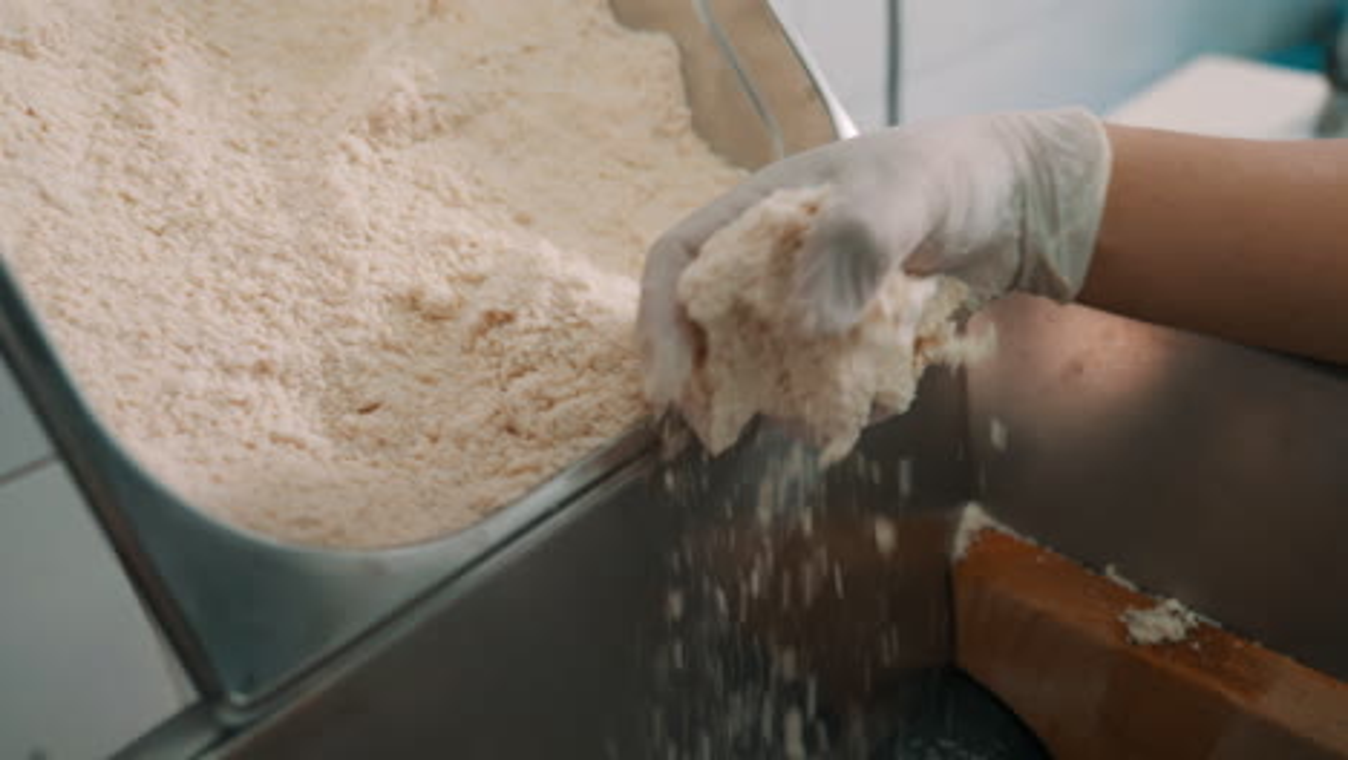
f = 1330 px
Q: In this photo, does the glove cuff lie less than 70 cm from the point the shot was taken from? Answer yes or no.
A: Yes
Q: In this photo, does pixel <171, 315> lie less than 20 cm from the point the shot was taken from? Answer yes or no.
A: No
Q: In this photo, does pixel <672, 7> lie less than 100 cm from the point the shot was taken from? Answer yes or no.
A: Yes
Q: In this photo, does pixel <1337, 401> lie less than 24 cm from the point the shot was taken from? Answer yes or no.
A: No
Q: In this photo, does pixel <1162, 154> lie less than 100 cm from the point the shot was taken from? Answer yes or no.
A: Yes
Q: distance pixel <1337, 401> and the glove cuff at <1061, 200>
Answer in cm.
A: 12.8
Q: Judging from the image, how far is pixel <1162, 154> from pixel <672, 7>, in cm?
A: 21.2
